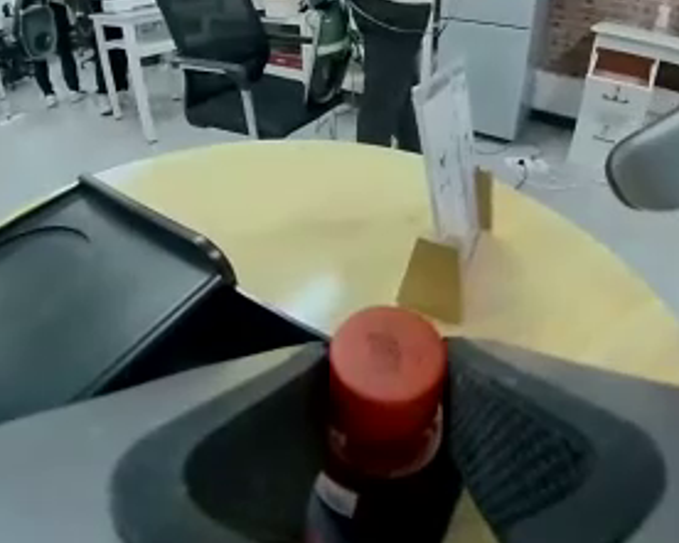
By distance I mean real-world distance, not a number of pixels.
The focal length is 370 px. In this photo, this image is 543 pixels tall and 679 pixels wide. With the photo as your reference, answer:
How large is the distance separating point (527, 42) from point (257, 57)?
2.843m

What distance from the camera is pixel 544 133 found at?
4238mm

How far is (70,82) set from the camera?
18.799 feet

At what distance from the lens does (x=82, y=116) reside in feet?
17.150

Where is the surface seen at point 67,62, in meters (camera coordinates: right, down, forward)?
(-5.177, -3.453, 5.445)

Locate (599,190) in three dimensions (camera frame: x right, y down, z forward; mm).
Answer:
(2717, -716, 3341)

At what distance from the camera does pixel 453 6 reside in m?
3.234

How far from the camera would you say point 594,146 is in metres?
3.457

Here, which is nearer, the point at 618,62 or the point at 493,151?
the point at 618,62

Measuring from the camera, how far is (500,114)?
392.7cm

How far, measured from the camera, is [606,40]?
258.5 centimetres

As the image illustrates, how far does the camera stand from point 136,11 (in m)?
3.536

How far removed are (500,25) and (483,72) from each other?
1.980 ft

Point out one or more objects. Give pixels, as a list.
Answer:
- small bottle [387, 423]

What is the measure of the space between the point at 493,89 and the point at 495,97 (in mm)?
99

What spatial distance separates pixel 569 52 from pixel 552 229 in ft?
15.788
